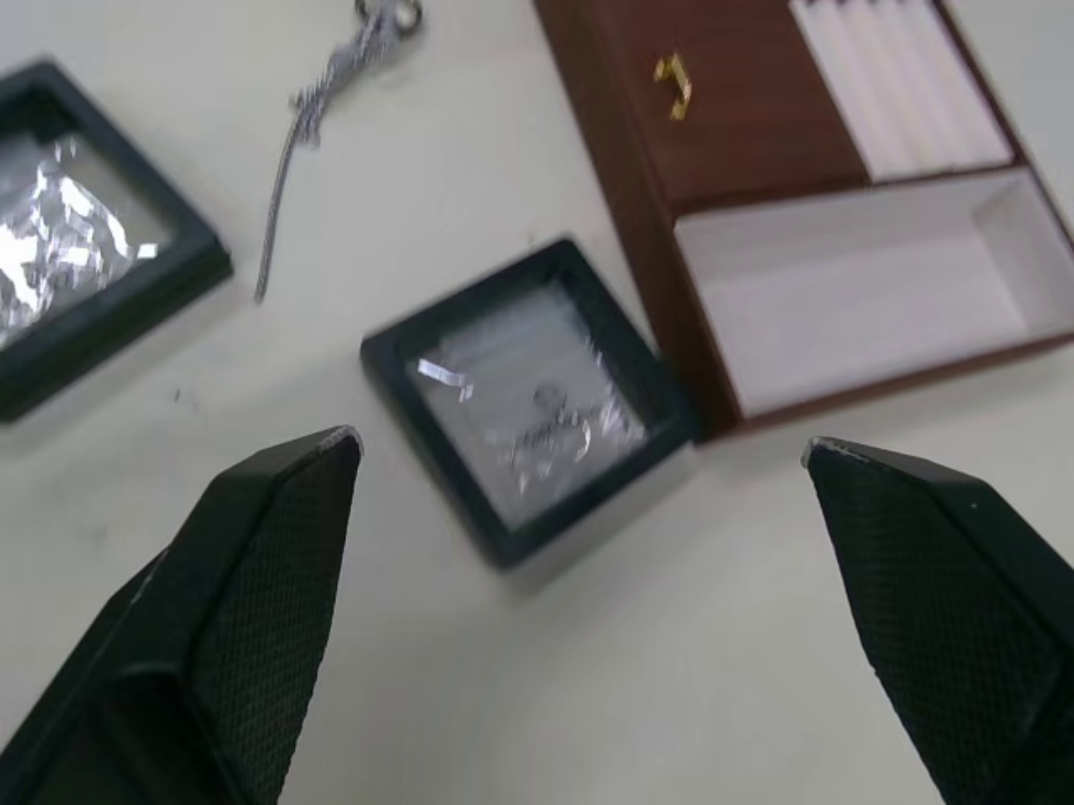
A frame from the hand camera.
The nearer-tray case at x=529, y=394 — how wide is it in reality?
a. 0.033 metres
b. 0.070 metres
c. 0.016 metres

b. 0.070 metres

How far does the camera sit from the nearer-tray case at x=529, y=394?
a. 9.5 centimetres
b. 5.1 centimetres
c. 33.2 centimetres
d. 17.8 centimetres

d. 17.8 centimetres

